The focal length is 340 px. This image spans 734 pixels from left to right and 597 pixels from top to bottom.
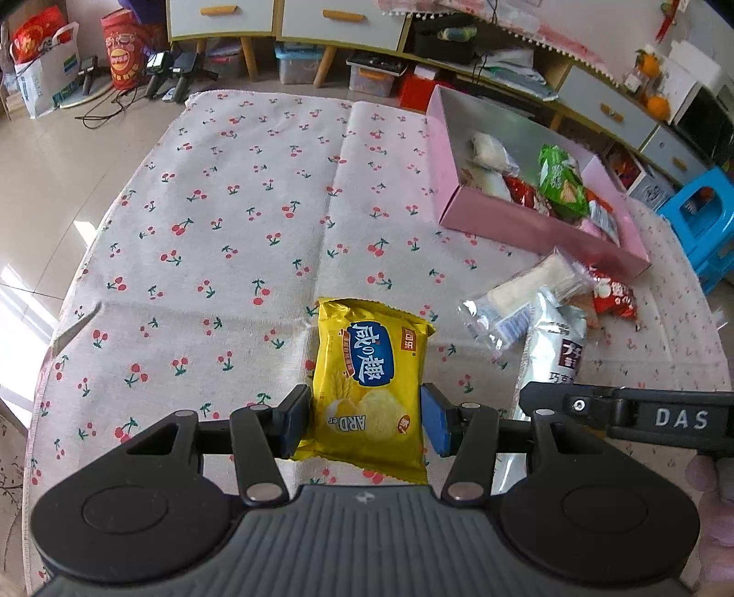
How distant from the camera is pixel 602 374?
0.779 ft

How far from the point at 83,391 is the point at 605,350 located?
40.7 centimetres

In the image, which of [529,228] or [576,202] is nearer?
[529,228]

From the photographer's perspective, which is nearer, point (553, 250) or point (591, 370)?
point (591, 370)

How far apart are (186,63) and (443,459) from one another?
47.71 inches

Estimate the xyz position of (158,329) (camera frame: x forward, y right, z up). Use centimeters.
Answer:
(18.9, -13.0, -1.1)

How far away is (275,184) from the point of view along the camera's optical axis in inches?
10.35

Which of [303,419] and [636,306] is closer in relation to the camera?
[303,419]

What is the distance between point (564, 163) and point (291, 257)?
30.5 cm

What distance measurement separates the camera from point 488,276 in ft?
0.84

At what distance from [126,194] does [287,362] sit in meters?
0.21

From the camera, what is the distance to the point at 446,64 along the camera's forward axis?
81.7 centimetres

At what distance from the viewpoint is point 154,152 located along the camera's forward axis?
0.854ft

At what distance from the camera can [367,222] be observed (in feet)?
0.85

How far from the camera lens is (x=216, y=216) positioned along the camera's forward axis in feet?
0.78

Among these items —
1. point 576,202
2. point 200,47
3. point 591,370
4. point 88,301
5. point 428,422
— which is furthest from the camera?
point 200,47

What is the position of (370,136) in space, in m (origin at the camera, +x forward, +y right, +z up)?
(0.318, 0.006, 0.180)

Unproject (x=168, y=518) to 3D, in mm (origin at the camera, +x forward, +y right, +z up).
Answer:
(46, -35, -37)

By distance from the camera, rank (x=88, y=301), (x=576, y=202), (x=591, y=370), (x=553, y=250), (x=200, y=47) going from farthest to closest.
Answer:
(x=200, y=47) → (x=576, y=202) → (x=553, y=250) → (x=591, y=370) → (x=88, y=301)

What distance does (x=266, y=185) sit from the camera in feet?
0.86

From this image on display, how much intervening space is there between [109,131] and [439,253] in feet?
3.64

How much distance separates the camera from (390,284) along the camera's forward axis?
0.23 metres

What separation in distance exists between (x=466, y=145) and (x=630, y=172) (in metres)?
1.32
